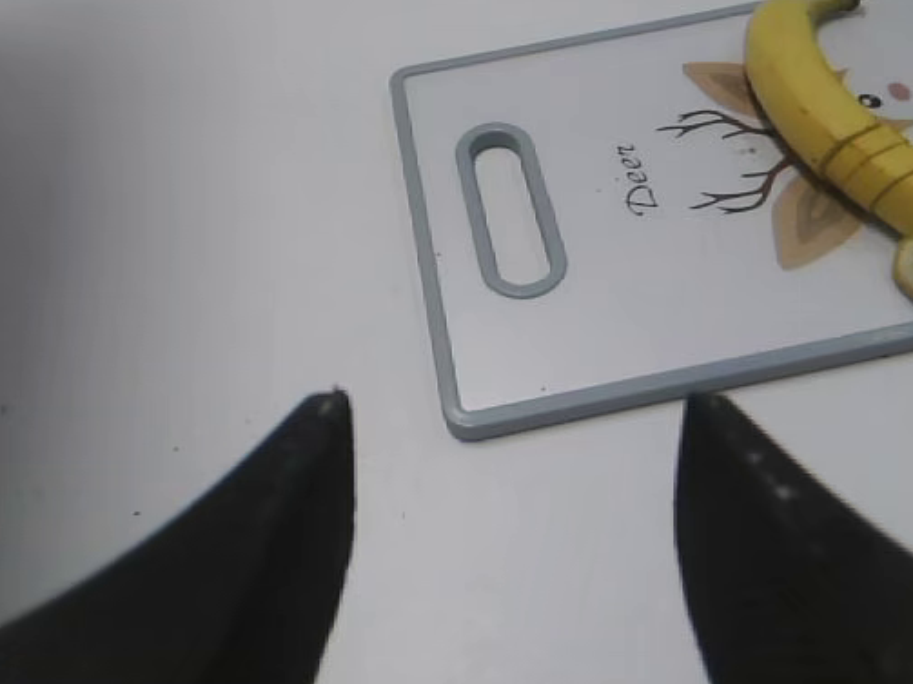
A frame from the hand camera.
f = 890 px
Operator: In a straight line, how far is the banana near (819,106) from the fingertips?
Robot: 0.334 meters, roughly.
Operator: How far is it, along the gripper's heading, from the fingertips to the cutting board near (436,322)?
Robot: The cutting board near (436,322): 0.249 meters.
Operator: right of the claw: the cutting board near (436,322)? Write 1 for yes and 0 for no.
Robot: 0
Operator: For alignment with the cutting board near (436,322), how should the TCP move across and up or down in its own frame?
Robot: It's 0.031 meters to the left and 0.106 meters down.
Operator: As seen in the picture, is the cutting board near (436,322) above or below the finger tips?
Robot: The cutting board near (436,322) appears above the finger tips in the picture.
